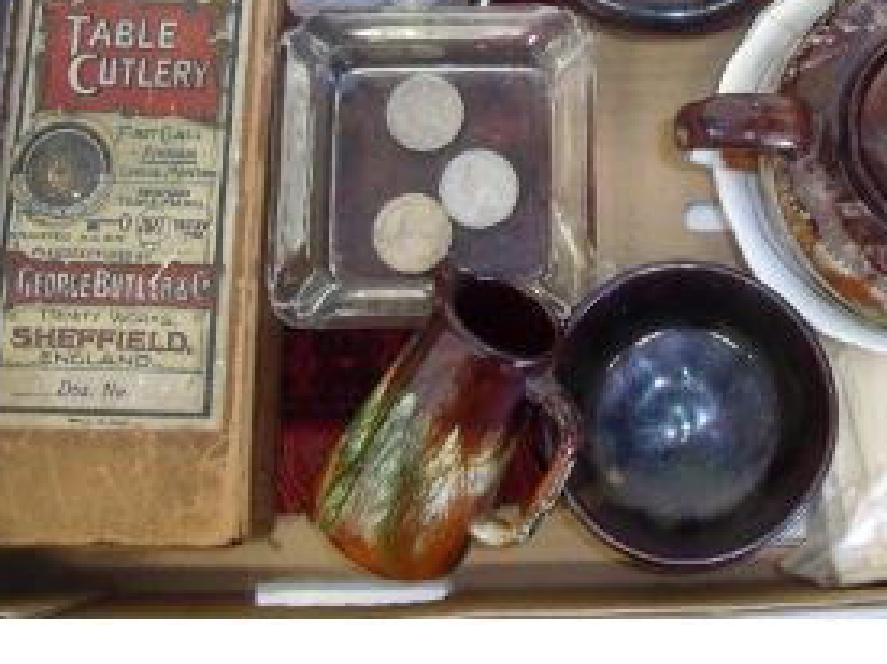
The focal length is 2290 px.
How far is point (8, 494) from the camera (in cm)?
87.7
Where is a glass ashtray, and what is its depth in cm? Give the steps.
Location: (430, 159)
Opposite edges: (269, 256), (591, 62)
Size in pixels = sqrt((591 - 269)^2 + (256 - 62)^2) = 376 px
Real size: about 15.6 cm
Depth = focal length * real size / size in pixels = 2290 * 15.6 / 376 = 95.0 cm
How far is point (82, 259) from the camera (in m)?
0.890
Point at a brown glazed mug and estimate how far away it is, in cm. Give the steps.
Location: (449, 436)
Opposite edges: (372, 568), (530, 294)
Size in pixels = sqrt((530 - 372)^2 + (568 - 294)^2) = 316 px
Real size: about 11.4 cm
Depth = focal length * real size / size in pixels = 2290 * 11.4 / 316 = 82.6 cm
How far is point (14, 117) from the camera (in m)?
0.901
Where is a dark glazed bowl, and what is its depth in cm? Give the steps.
Location: (695, 414)
Opposite edges: (682, 265), (707, 565)
Size in pixels = sqrt((707 - 682)^2 + (565 - 265)^2) = 301 px
Real size: about 12.1 cm
Depth = focal length * real size / size in pixels = 2290 * 12.1 / 301 = 92.1 cm
